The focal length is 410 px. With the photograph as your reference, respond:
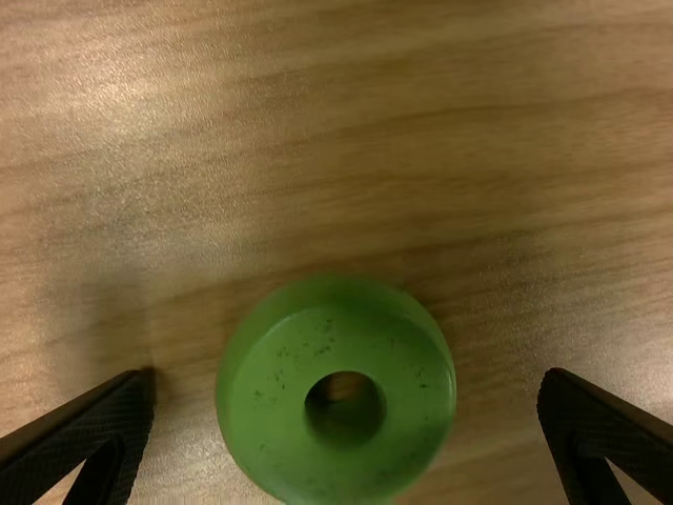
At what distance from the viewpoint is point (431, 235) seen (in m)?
0.10

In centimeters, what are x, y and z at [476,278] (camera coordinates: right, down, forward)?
(3.4, 0.7, 10.3)

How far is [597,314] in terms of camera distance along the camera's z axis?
11.0 centimetres

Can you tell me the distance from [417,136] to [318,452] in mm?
72

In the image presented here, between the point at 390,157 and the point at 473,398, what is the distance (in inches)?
2.61

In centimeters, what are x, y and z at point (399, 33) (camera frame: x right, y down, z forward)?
(1.3, -4.9, 9.1)

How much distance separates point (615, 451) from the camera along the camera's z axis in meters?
0.06

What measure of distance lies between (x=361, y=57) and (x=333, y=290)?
0.171 ft

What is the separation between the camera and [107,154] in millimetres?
86

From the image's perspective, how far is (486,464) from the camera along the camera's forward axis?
112mm

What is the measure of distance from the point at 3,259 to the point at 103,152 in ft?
0.10

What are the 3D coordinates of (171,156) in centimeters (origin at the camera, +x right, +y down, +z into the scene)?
(-3.6, -2.0, 8.8)

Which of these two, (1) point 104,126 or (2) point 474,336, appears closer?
(1) point 104,126

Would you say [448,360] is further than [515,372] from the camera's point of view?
No

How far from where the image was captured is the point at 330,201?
0.10m

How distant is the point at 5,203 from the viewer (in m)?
0.09

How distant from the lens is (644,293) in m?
0.11

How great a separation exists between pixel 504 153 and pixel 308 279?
0.184 ft

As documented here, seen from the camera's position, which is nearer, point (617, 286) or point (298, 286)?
point (298, 286)

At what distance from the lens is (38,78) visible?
0.08 meters

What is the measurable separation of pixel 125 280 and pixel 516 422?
0.11m
